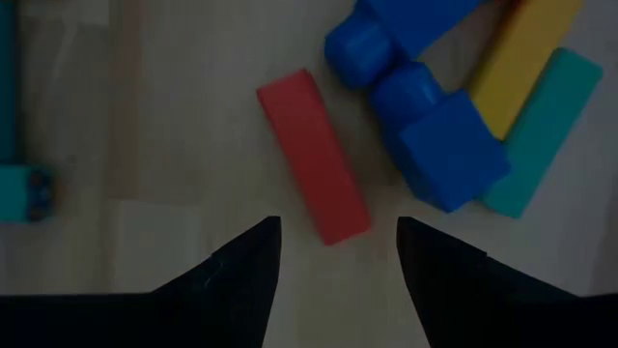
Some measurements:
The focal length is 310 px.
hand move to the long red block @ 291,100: Left: 2 cm / up: 4 cm / forward: 4 cm.
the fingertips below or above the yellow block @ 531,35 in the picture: Below.
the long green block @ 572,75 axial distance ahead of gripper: 5 cm.
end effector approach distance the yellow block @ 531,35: 5 cm.
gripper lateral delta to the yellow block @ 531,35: Right: 8 cm.
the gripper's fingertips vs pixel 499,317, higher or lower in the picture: Higher.
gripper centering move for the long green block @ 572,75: Right: 10 cm / up: 5 cm.
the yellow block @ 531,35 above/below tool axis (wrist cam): Up: 7 cm.
